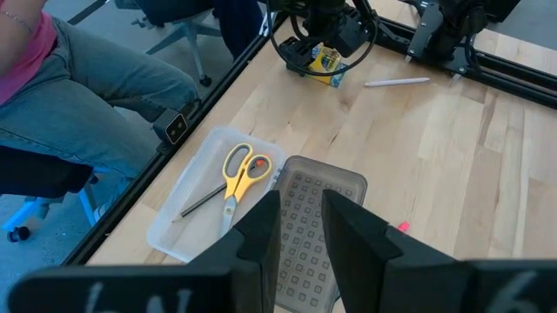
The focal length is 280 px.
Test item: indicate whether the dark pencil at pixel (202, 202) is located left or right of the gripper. Left.
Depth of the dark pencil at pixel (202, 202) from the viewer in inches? 17.7 in.
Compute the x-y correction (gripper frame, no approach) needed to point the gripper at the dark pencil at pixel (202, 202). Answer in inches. Left 5.1 in / down 6.7 in.
